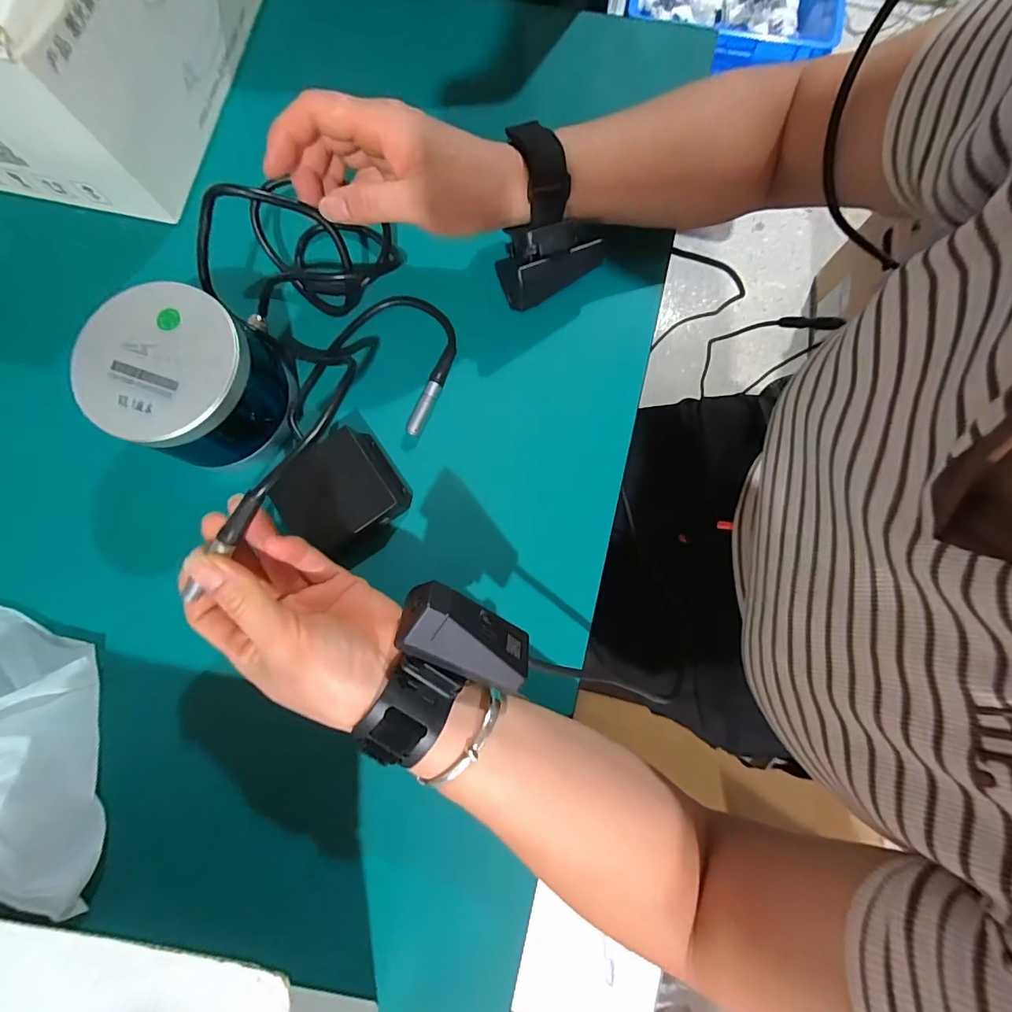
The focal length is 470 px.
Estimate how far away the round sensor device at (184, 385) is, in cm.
30.9
